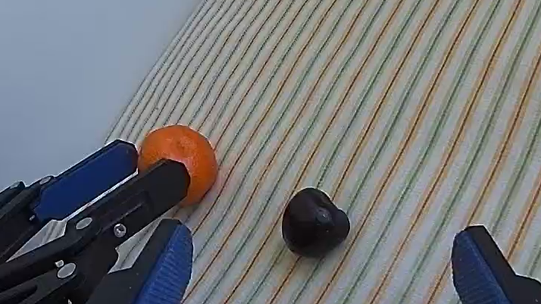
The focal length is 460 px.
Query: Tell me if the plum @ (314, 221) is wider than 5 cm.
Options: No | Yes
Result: No
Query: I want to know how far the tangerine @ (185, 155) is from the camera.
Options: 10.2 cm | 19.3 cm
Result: 19.3 cm
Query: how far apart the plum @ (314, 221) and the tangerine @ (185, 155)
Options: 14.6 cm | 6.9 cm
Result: 6.9 cm
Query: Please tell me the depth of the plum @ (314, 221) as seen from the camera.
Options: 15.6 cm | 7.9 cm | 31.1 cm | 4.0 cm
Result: 15.6 cm
